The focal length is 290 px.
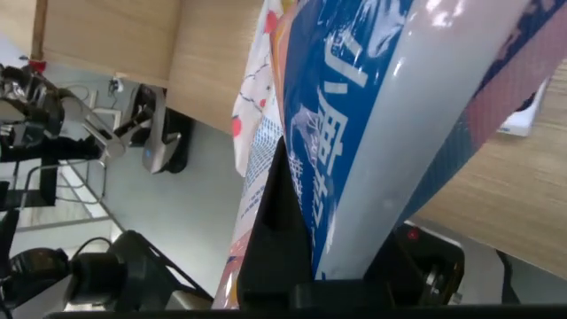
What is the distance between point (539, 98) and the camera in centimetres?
24.5

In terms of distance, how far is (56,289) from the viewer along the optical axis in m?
0.438

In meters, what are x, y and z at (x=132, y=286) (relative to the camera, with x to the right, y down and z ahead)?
(-0.250, 0.216, 0.485)

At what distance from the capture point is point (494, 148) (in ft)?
0.861

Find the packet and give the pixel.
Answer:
[381,133]

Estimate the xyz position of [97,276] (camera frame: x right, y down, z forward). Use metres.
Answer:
(-0.299, 0.192, 0.469)

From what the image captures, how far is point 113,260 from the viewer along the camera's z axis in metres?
0.499

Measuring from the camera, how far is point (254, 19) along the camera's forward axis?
49.3cm

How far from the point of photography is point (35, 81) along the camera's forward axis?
55.23 inches

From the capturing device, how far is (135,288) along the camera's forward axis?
48.1 centimetres

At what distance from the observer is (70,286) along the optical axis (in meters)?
0.450
